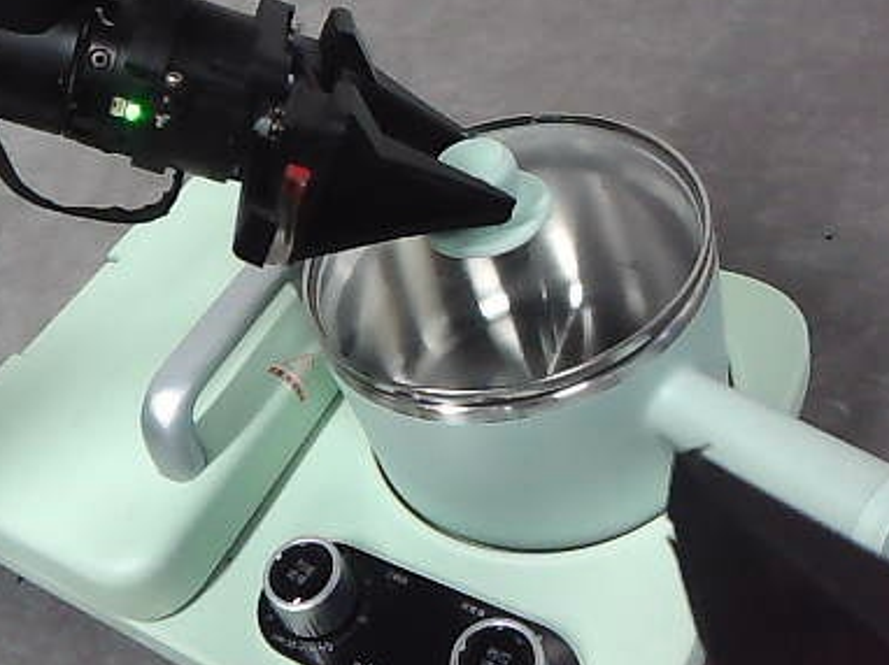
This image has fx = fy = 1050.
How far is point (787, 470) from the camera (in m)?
0.322
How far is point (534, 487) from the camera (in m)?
0.375
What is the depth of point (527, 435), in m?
0.357
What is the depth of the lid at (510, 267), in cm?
39.1
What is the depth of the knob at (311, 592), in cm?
40.1
